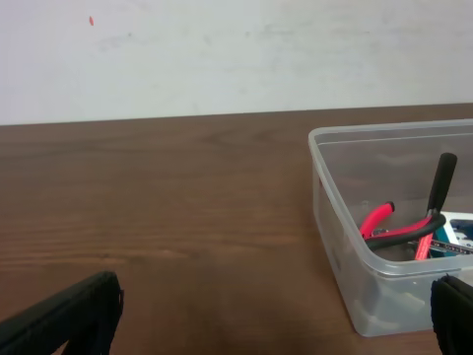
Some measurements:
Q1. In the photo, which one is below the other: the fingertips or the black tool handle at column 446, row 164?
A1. the fingertips

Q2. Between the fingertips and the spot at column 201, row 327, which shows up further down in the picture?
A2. the spot at column 201, row 327

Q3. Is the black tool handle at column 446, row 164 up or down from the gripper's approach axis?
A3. down

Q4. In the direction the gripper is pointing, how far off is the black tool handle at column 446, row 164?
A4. approximately 24.1 cm

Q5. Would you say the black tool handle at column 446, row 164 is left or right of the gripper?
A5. right

